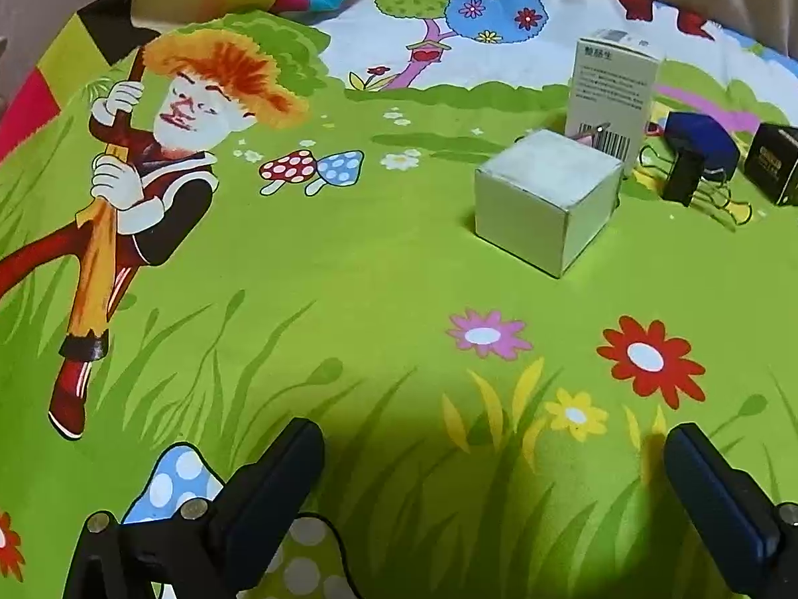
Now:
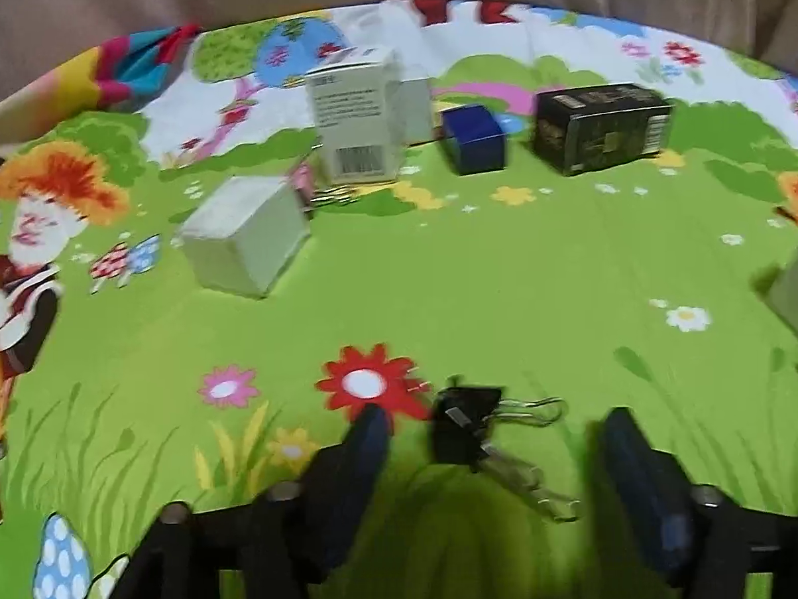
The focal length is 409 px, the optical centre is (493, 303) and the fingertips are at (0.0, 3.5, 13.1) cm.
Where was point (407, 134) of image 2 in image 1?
[643, 126]
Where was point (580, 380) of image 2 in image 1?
out of view
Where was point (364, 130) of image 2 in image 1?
[618, 116]
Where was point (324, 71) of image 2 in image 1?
[601, 44]
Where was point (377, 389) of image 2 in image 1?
[659, 364]
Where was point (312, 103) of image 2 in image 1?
[581, 70]
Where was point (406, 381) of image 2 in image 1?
[684, 361]
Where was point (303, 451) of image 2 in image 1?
[588, 417]
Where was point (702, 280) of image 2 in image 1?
out of view
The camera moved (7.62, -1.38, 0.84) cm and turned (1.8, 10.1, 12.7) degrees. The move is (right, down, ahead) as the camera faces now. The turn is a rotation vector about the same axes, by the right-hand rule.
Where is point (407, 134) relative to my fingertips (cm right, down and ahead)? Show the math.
Same point in image 1: (643, 126)
Lens distortion: too large to triangulate
Depth ≈ 22.7 cm
Right of the camera ≈ -5.2 cm
Down from the camera ≈ -10.1 cm
From the fingertips = (right, down, depth) − fingertips = (-5.2, -10.1, 22.7) − (0.0, 3.5, 13.1) = (-5.2, -13.6, 9.6) cm
Would closing now pinch that exact spot? no
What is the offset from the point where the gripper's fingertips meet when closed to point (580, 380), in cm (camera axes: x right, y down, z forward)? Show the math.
Same point in image 1: out of view, so can't triangulate
Depth ≈ 13.7 cm
Right of the camera = (x − centre x) × depth / focal length = (580 − 493) × 13.7 / 409 = 2.9 cm
Down from the camera = (y − centre y) × depth / focal length = (380 − 303) × 13.7 / 409 = 2.6 cm
From the fingertips = (right, down, depth) − fingertips = (2.9, 2.6, 13.7) − (0.0, 3.5, 13.1) = (2.9, -0.9, 0.6) cm
Would closing now pinch that exact spot? maybe
